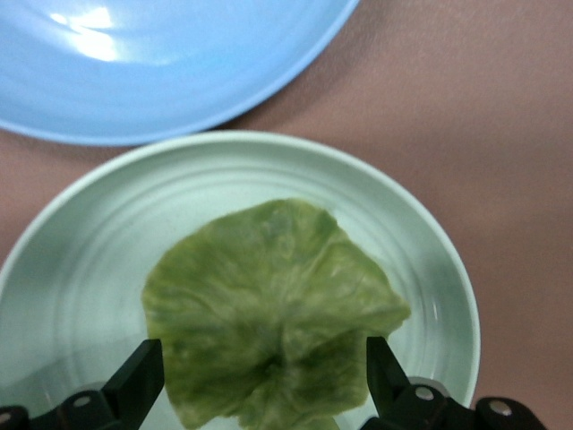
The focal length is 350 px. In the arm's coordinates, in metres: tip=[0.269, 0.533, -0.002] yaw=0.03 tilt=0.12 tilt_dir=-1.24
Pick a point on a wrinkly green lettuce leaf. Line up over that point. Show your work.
Wrinkly green lettuce leaf: pixel (269, 309)
Spot straight below the gripper: (265, 342)
Offset right in the picture ≈ 0.003 m
Offset up in the picture ≈ 0.024 m
Picture right, in the arm's axes = (cos(yaw), sin(yaw)) = (cos(0.03), sin(0.03)) = (1.000, 0.030)
Picture up, in the arm's axes = (-sin(yaw), cos(yaw)) = (-0.030, 1.000)
Move = offset right × picture right + offset up × picture up = 0.003 × (1.000, 0.030) + 0.024 × (-0.030, 1.000) = (0.002, 0.024) m
Goal = tip + move = (0.269, 0.533) + (0.002, 0.024) = (0.271, 0.557) m
Distance to move = √(0.002² + 0.024²) = 0.024 m
Lined up to begin with (within 0.02 m)? 0.024 ≥ 0.02, so no
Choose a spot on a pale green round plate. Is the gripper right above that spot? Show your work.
Pale green round plate: pixel (81, 260)
Spot straight below the gripper: (265, 342)
Offset right in the picture ≈ -0.073 m
Offset up in the picture ≈ 0.048 m
Picture right, in the arm's axes = (cos(yaw), sin(yaw)) = (cos(0.03), sin(0.03)) = (1.000, 0.030)
Picture up, in the arm's axes = (-sin(yaw), cos(yaw)) = (-0.030, 1.000)
Move = offset right × picture right + offset up × picture up = -0.073 × (1.000, 0.030) + 0.048 × (-0.030, 1.000) = (-0.074, 0.046) m
Goal = tip + move = (0.269, 0.533) + (-0.074, 0.046) = (0.195, 0.579) m
Distance to move = √((-0.074)² + 0.046²) = 0.087 m
Lined up (within 0.02 m)? 0.087 ≥ 0.02, so no
